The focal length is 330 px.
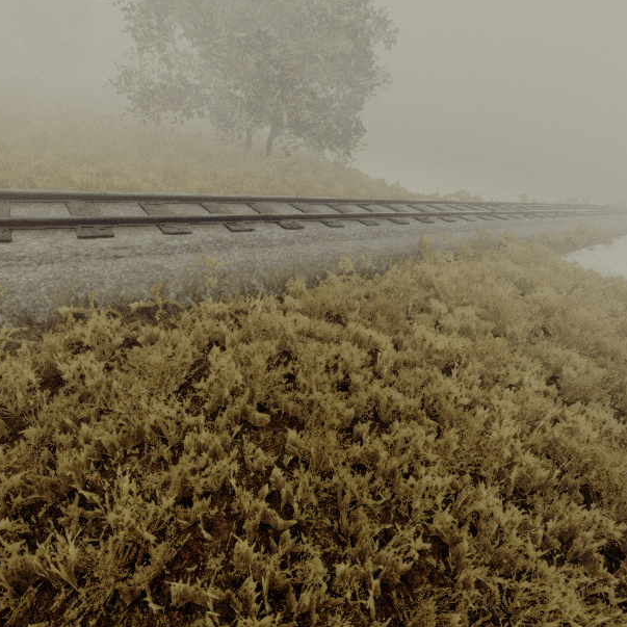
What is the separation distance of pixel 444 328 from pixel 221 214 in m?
5.32

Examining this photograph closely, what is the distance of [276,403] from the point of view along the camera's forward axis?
426 cm

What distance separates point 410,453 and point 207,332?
10.9ft

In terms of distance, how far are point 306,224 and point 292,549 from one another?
7.44 m

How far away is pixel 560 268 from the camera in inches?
417

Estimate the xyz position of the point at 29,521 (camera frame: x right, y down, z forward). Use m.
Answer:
(-2.35, 1.72, 2.76)

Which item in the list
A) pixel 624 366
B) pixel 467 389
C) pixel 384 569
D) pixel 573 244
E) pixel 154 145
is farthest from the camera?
pixel 154 145

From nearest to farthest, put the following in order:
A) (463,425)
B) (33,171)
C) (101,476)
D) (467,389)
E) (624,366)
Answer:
(101,476)
(463,425)
(467,389)
(624,366)
(33,171)

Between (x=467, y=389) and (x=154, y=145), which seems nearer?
(x=467, y=389)

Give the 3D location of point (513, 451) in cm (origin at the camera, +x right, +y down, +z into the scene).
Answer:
(234, 162, 383)

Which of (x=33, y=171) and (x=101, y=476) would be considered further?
(x=33, y=171)

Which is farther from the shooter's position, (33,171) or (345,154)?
(345,154)

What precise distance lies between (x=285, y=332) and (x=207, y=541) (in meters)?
2.69

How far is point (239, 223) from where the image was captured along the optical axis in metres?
7.78

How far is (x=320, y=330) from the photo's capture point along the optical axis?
216 inches

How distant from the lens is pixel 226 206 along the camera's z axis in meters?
8.96

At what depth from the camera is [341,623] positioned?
2.51 metres

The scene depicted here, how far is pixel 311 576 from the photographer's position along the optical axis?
2.38 m

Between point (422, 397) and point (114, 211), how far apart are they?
7139mm

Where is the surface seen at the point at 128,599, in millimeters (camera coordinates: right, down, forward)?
(-1333, 2065, 2378)

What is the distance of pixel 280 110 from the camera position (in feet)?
47.0

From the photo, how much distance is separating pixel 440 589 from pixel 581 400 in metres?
4.38

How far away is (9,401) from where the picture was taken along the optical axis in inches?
134
